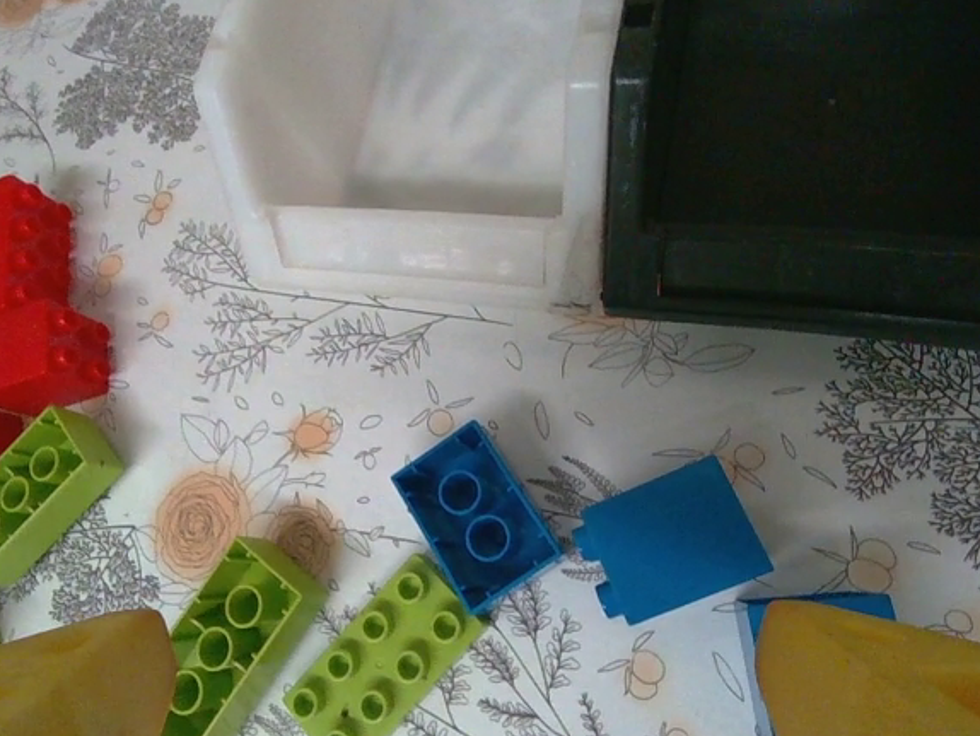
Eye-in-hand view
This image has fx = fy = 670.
Q: what sideways move puts the gripper in line with the lime green lego seen at (60, 463)? (in millimetres) Just the number. Positive means right.
A: -147
Q: hand lined up w/ the white container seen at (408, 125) to within 20 millimetres? Reply YES or NO.
A: NO.
Q: Which side would I find the green brick seen at (390, 658) on relative to my fingers, left or right?
A: left
Q: Along the gripper's forward direction, how far do the fingertips have left to the white container? (in millimetres) Just the number.
A: 215
Q: How far must the end effector move forward until its tips are level with the green brick seen at (390, 658)? (in millimetres) Just the number.
A: 80
